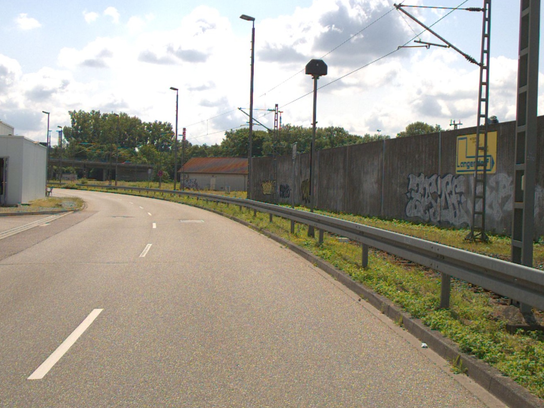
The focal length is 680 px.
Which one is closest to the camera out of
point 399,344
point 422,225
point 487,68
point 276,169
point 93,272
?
point 399,344

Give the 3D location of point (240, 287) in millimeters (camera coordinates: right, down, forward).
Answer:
(-475, 1200, 10218)

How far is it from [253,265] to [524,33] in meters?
7.10

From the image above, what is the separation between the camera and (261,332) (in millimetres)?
7092

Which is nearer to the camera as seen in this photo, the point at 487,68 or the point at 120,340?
the point at 120,340

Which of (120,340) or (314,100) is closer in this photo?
(120,340)

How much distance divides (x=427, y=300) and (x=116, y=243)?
10771mm

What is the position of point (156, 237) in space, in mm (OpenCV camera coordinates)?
(-3343, 913, 19453)

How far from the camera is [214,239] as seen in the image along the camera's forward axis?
18841 mm

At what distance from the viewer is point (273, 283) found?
10.5 meters

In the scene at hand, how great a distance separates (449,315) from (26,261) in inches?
353

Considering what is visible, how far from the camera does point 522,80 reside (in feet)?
24.3

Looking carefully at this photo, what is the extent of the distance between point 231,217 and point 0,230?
11475 millimetres

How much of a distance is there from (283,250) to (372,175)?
22090 millimetres

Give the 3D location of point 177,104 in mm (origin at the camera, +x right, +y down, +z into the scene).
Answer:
(-9203, -9170, 65235)

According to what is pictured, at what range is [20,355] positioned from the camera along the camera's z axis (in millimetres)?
6037

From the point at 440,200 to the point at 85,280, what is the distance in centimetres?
2165

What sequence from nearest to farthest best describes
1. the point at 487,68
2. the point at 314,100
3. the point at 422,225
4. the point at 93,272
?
the point at 93,272
the point at 314,100
the point at 487,68
the point at 422,225

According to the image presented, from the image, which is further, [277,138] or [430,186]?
[277,138]

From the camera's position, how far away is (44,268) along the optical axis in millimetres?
12220

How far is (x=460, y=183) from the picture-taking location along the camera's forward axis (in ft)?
92.2

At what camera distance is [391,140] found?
34799 millimetres

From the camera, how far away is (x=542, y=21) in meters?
7.19
